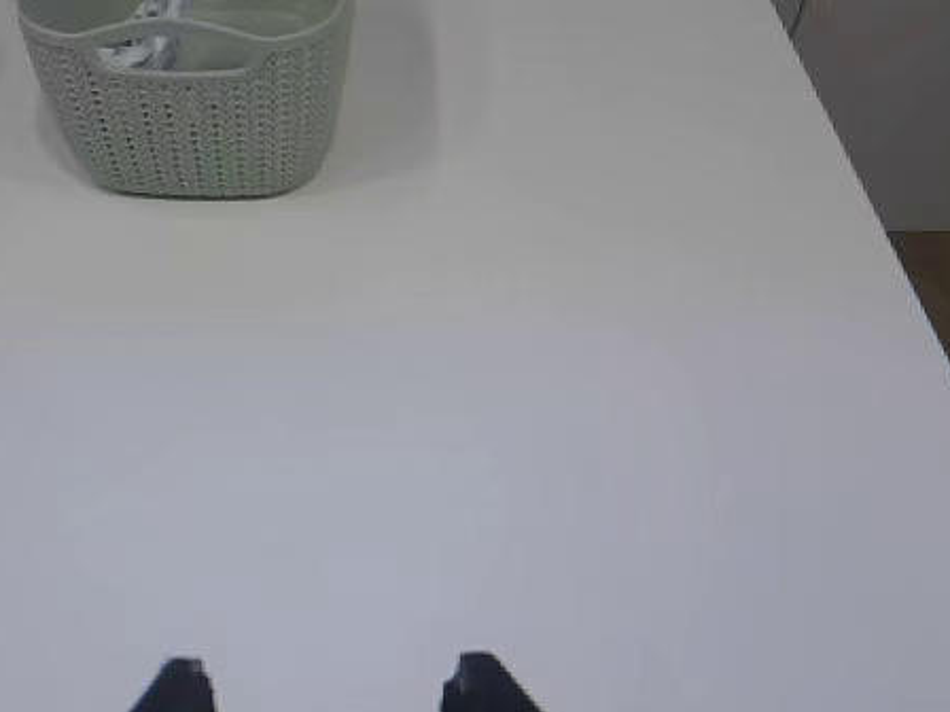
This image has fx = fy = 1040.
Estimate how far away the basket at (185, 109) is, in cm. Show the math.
Real size ≈ 13.7 cm
Opposite edges: (47, 100), (340, 100)
Size in the image = 340 - 47 = 293 px
Distance = focal length · real size / size in the image = 1040 · 13.7 / 293 = 48.6 cm
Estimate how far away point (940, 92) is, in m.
1.33
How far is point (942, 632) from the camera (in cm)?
37.5
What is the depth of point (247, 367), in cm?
45.7
